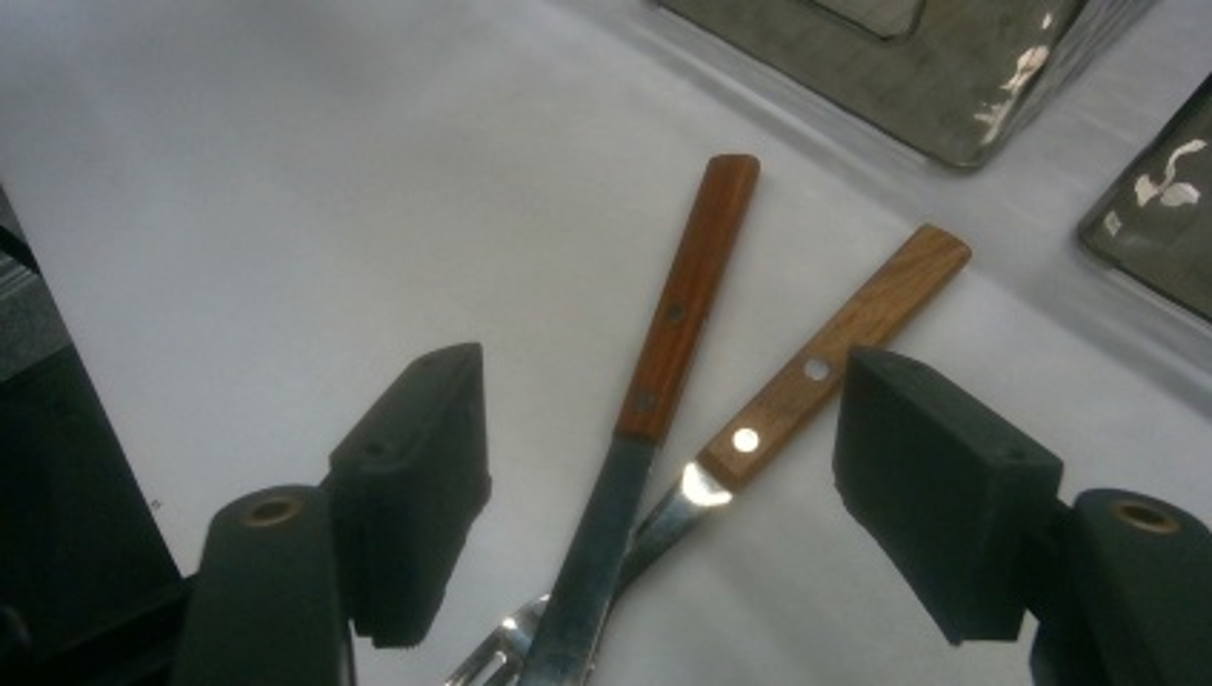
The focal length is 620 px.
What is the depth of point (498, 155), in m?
0.219
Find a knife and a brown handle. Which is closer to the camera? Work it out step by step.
Knife: pixel (581, 593), depth: about 14.1 cm
Brown handle: pixel (933, 255), depth: about 17.1 cm
Depths: 14.1 < 17.1
Closer to the camera: knife
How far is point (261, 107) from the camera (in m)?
0.244
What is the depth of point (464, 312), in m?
0.190
